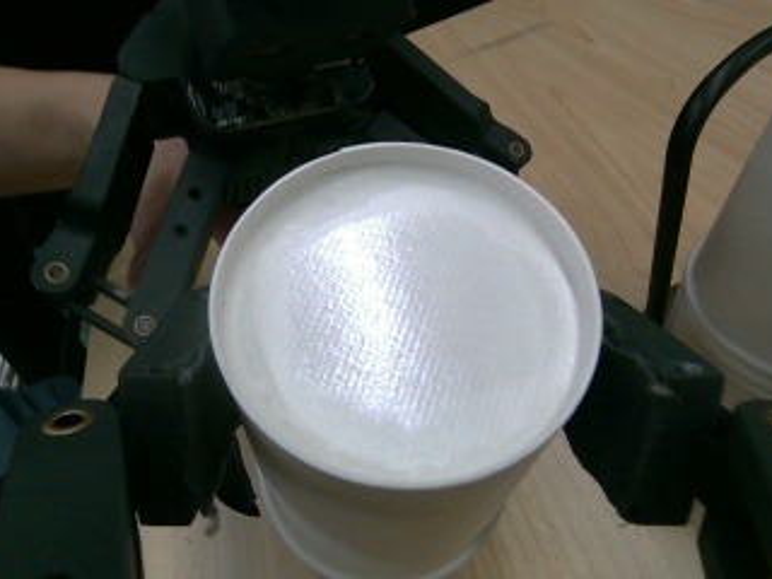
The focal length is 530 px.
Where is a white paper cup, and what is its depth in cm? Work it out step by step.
Pixel: (406, 302)
Opposite edges: (242, 411), (598, 296)
Size in pixels = sqrt((598 - 242)**2 + (411 - 296)**2) = 374 px
True size ~ 5.2 cm
Distance from the camera = focal length * true size / size in pixels = 530 * 5.2 / 374 = 7.4 cm
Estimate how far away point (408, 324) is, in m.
0.075
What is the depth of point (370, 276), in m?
0.079
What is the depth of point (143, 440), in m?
0.068
